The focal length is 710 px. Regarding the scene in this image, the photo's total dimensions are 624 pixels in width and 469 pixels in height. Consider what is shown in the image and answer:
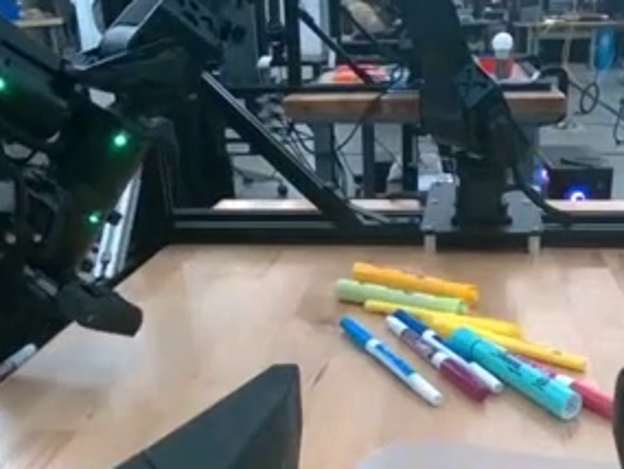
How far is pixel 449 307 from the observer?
1.912ft

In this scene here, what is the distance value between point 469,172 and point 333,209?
16.5 cm

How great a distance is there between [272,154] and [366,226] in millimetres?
140

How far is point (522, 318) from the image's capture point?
57.5 cm

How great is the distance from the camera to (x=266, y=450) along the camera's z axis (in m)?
0.084

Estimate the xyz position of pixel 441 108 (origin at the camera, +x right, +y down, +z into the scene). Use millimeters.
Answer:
(128, -121, 694)

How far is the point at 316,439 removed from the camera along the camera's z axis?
0.425 m

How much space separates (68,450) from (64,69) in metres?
0.245

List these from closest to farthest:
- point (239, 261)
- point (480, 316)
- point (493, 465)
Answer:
point (493, 465)
point (480, 316)
point (239, 261)

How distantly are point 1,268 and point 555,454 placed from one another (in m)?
0.369

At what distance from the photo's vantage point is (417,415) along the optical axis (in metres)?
0.444

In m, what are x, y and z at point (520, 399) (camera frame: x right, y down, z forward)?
(0.139, 0.110, 0.453)

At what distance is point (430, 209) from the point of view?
2.546 ft

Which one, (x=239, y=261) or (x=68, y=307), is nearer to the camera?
(x=68, y=307)

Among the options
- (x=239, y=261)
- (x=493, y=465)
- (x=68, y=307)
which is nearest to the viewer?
(x=493, y=465)

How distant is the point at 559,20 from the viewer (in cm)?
409.2

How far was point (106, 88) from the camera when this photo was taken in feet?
1.647

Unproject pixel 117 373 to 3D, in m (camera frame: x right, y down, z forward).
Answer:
(-0.140, 0.102, 0.529)

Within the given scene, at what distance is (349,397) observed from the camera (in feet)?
1.545

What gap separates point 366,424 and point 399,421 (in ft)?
0.069

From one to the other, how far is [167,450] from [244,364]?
0.458m

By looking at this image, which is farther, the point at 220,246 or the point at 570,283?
the point at 220,246
